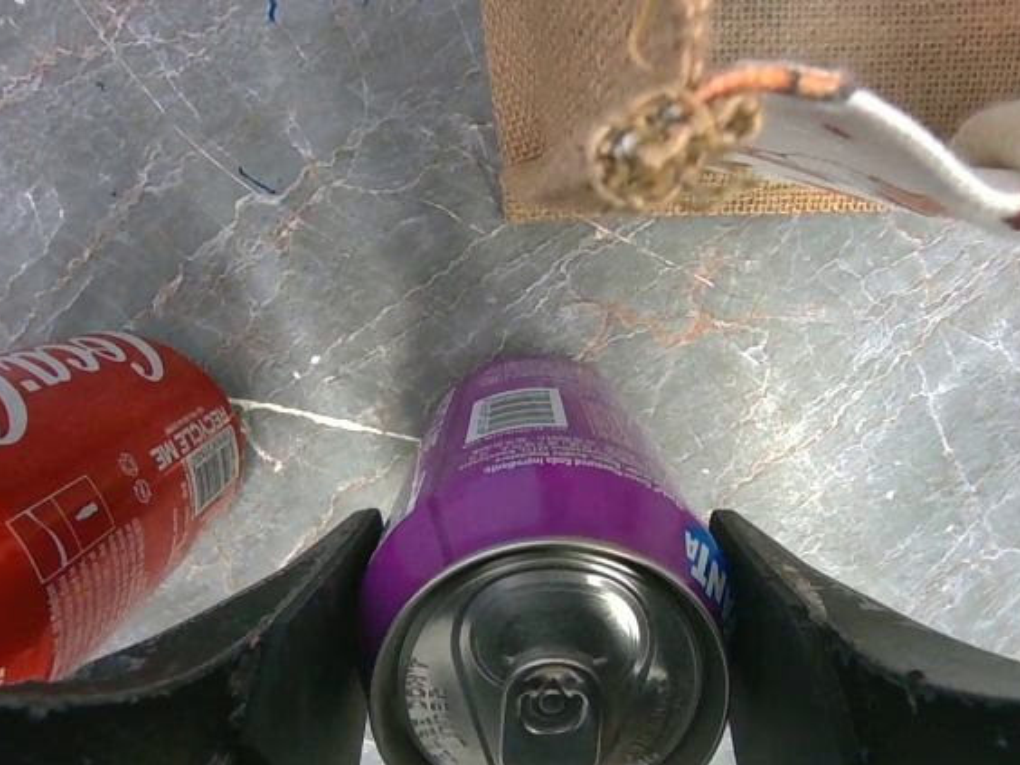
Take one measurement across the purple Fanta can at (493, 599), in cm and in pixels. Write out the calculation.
Actual span: about 5.8 cm
Endpoints: (362, 599), (731, 599)
Span in pixels = 731 - 362 = 369 px
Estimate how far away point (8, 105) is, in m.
0.178
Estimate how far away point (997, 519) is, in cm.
23.4
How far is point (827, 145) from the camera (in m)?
0.066
